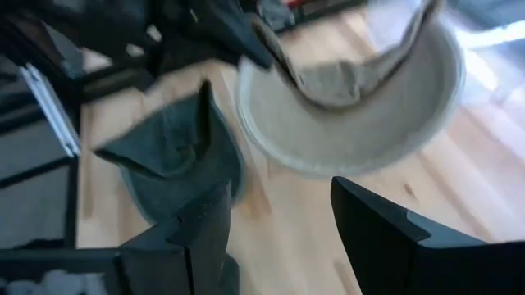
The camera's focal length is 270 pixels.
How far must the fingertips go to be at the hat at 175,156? 32.7 centimeters.
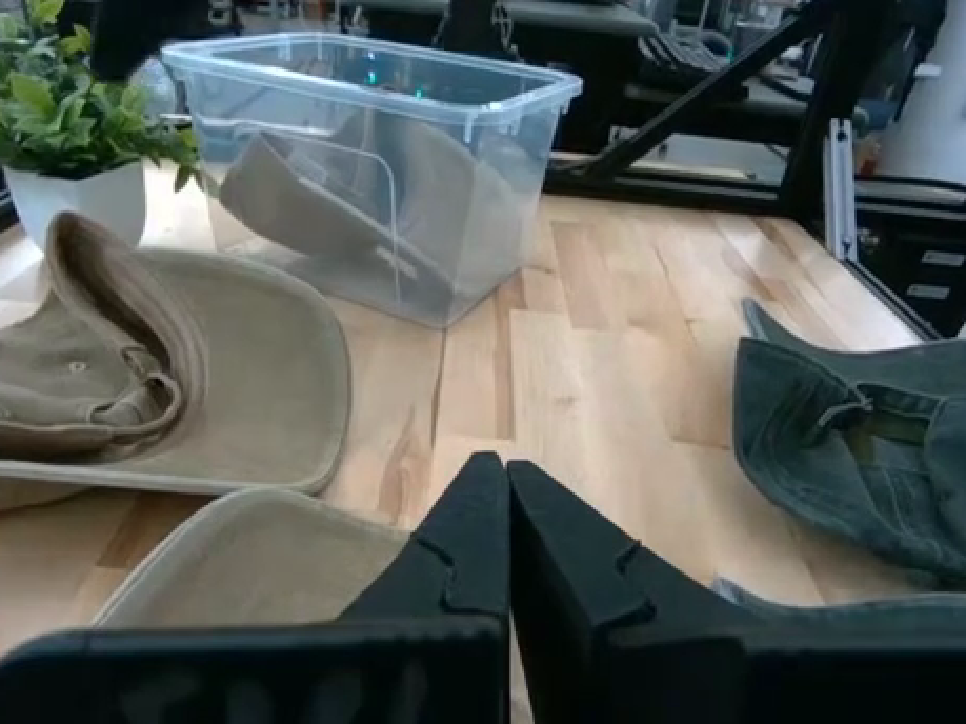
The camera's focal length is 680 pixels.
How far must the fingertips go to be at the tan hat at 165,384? 30.2 centimeters.
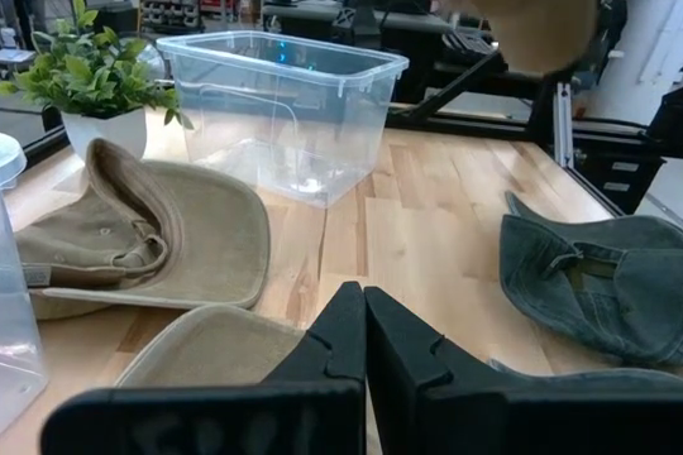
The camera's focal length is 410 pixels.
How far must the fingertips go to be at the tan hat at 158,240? 30.3 centimeters.
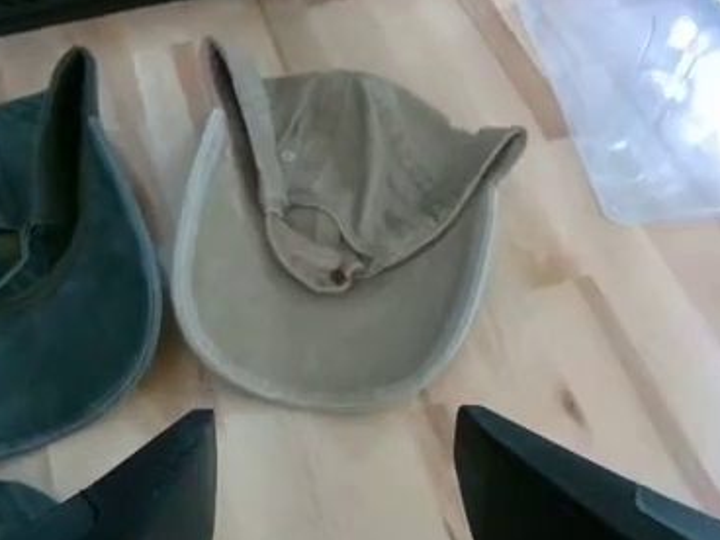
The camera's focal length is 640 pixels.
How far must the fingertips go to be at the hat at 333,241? 27.1 centimeters.
